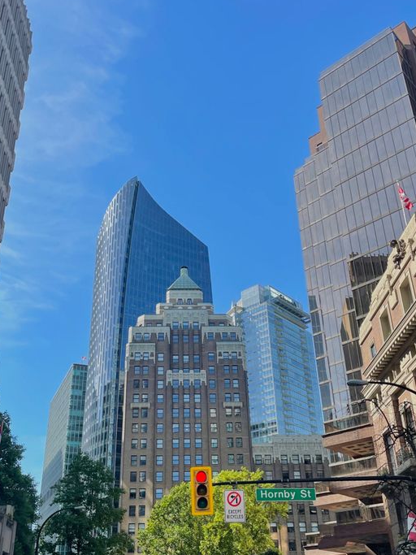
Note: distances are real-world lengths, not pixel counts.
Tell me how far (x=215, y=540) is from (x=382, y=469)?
23498 millimetres

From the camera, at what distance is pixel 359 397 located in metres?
63.8

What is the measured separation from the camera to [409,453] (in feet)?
116

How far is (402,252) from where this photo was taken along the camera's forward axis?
130 ft

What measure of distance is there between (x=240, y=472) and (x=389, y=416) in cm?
2468

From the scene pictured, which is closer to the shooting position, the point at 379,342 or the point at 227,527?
the point at 379,342

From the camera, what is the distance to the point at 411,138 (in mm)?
79695

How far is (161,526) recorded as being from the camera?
6504 centimetres

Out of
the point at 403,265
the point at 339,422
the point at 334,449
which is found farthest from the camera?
the point at 339,422

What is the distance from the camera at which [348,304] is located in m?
68.2

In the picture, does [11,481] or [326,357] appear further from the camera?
[326,357]

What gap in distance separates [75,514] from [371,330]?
27.9m

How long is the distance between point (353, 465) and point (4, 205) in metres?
40.9

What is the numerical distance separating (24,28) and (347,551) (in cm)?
6281

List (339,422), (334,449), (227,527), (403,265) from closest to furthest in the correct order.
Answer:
(403,265)
(334,449)
(227,527)
(339,422)

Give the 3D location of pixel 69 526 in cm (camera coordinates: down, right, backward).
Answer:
(2040, -1133, -4945)

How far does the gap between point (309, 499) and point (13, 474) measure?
44197 mm

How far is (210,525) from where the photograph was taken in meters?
59.8

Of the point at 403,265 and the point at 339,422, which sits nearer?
the point at 403,265

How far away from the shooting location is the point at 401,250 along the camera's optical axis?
130 ft

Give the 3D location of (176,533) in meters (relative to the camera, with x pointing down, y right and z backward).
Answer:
(26.24, -3.20, -62.12)

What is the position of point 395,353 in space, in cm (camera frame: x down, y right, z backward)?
(486, 1185, -3926)

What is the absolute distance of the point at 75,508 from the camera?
161 ft
